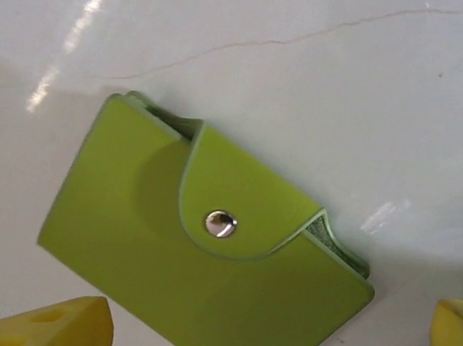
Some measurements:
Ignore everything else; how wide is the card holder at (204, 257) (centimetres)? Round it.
approximately 10 centimetres

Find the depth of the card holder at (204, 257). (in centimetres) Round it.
approximately 13 centimetres

